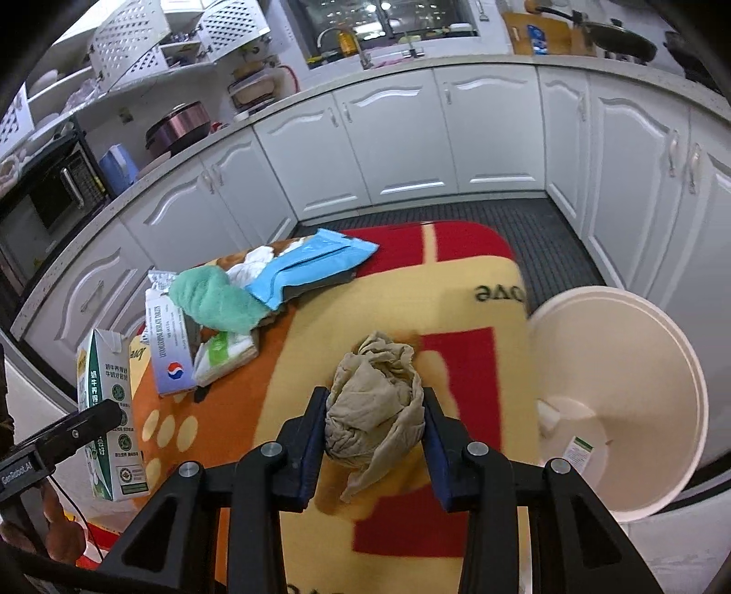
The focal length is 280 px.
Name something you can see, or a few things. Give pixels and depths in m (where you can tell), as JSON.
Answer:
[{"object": "white bin", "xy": [640, 366]}, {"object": "small green-and-white packet", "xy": [224, 357], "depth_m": 0.241}, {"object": "green towel", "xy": [215, 297], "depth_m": 0.243}, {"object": "blue wrapper", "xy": [315, 261], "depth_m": 0.268}, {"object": "crumpled beige wad", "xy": [375, 402], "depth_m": 0.104}, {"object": "white medicine box", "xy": [167, 352], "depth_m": 0.239}]

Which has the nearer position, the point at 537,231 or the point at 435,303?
the point at 435,303

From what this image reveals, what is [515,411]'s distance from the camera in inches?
6.19

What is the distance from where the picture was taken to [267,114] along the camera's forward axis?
104.6 centimetres

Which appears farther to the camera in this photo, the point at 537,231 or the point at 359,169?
the point at 359,169

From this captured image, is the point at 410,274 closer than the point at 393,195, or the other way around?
the point at 410,274

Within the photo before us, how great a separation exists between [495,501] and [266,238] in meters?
1.422

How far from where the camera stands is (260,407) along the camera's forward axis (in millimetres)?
215

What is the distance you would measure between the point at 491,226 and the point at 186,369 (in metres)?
1.239

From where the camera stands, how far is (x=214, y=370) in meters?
0.238

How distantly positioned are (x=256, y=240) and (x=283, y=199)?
37.3 cm

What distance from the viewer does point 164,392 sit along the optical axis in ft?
0.731

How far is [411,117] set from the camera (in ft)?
3.298

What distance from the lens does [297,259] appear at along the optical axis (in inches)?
10.58

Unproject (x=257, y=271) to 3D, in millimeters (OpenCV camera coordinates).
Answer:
(-129, -62, 309)

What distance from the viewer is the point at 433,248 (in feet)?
0.915

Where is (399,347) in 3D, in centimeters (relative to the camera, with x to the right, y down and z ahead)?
(1.4, 1.0, 12.1)

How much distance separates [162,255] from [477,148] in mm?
1372
